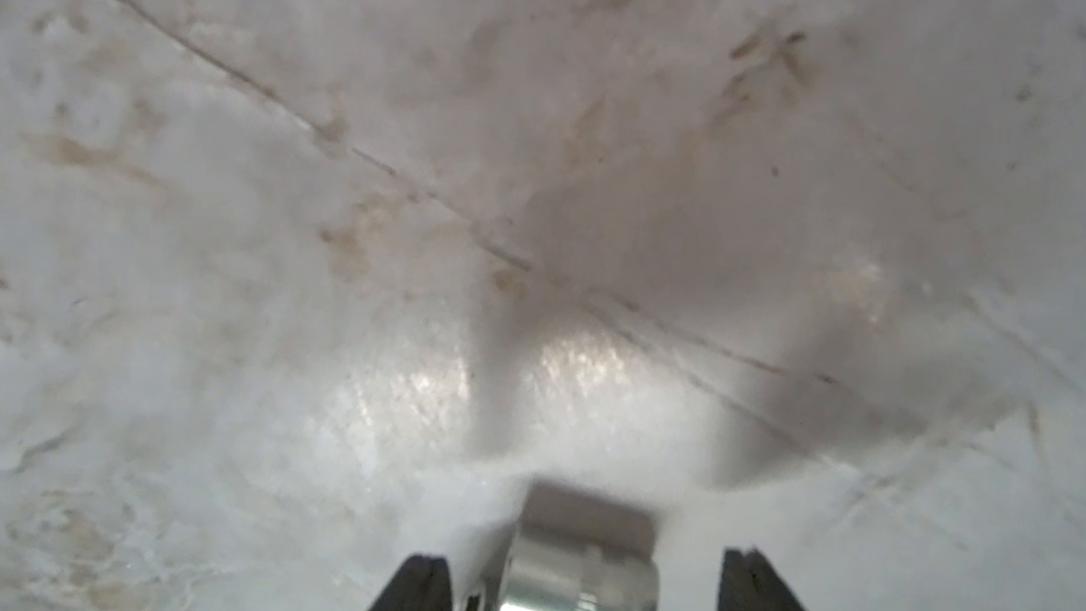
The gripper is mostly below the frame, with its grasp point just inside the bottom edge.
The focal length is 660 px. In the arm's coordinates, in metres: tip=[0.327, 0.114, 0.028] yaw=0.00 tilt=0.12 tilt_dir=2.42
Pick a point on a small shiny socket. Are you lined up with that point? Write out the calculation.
Small shiny socket: pixel (578, 593)
Where the gripper would land: (601, 503)
Gap right in the picture ≈ -0.003 m
Gap up in the picture ≈ -0.007 m
Picture right, in the arm's axes = (cos(yaw), sin(yaw)) = (cos(0.00), sin(0.00)) = (1.000, 0.000)
Picture up, in the arm's axes = (-sin(yaw), cos(yaw)) = (0.000, 1.000)
Move = gap right · picture right + gap up · picture up = -0.003 · (1.000, 0.000) + (-0.007) · (0.000, 1.000) = (-0.003, -0.007) m
Goal = tip + move = (0.327, 0.114) + (-0.003, -0.007) = (0.324, 0.107) m
Length of the move = √((-0.003)² + (-0.007)²) = 0.008 m
Lined up (within 0.02 m)? 0.008 < 0.02, so yes
